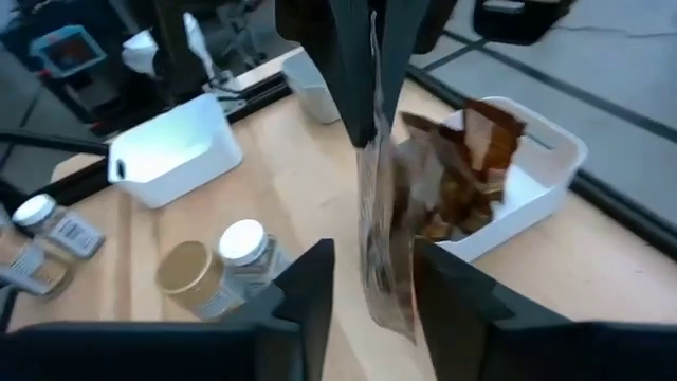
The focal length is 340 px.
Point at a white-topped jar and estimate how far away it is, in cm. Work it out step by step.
Location: (255, 257)
Opposite edges: (229, 272), (272, 236)
Span in pixels = √((272 - 229)² + (272 - 236)²) = 56 px
Real span ≈ 5.3 cm
Depth = focal length × real span / span in pixels = 340 × 5.3 / 56 = 32.2 cm
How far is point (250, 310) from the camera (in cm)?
6.1
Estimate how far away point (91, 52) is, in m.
2.267
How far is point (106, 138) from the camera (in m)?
2.603
